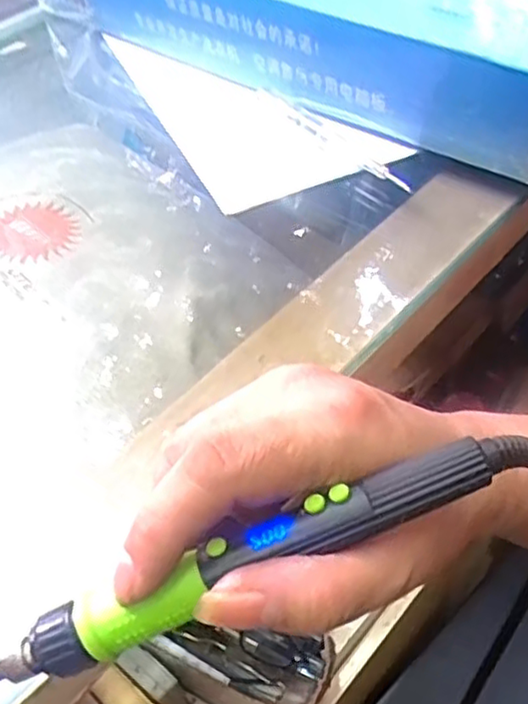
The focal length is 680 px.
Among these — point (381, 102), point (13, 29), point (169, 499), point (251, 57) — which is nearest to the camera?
point (169, 499)

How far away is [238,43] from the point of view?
0.49 metres

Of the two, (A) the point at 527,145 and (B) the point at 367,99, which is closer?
(A) the point at 527,145

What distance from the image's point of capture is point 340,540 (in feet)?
0.65

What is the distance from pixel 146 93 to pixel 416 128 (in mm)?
250

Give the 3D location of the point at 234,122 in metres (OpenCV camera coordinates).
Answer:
(-0.019, -0.165, 0.526)

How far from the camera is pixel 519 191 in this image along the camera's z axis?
1.267ft

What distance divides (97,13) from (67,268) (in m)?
0.22

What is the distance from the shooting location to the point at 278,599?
0.607 ft

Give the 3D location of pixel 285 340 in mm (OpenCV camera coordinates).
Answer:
(11, -5, 330)

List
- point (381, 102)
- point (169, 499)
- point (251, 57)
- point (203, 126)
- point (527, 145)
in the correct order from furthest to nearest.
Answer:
point (203, 126) → point (251, 57) → point (381, 102) → point (527, 145) → point (169, 499)

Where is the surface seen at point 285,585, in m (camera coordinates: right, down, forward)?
(0.006, 0.066, 0.186)

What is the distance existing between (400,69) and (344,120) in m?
0.07

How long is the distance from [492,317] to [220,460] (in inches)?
21.23

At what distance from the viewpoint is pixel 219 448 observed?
192 millimetres

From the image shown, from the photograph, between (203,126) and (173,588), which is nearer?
(173,588)

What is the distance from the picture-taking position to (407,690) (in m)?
0.59

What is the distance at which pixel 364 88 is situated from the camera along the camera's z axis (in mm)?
427

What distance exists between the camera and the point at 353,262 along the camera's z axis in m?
0.36

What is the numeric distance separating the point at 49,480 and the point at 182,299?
159mm

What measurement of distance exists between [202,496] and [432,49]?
0.29m

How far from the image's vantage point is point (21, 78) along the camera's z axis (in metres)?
0.72

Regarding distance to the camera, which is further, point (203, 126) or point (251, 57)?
point (203, 126)
